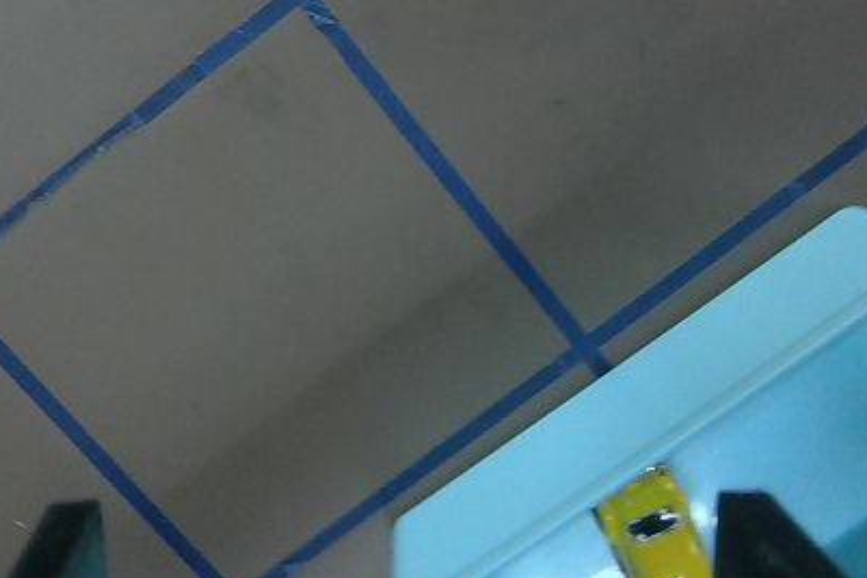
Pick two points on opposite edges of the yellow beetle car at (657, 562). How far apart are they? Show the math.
True span: about 4.2 cm
Opposite edges: (626, 577), (700, 542)
Span in the image = sqrt((700 - 626)^2 + (577 - 542)^2) = 82 px
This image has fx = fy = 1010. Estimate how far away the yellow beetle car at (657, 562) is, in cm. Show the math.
Depth = focal length * true span / span in the image = 1010 * 4.2 / 82 = 51.7 cm
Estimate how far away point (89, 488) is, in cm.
54.2
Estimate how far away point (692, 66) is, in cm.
50.0
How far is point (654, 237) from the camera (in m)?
0.518
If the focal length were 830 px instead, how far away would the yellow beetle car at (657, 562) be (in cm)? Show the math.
Depth = focal length * true span / span in the image = 830 * 4.2 / 82 = 42.5 cm
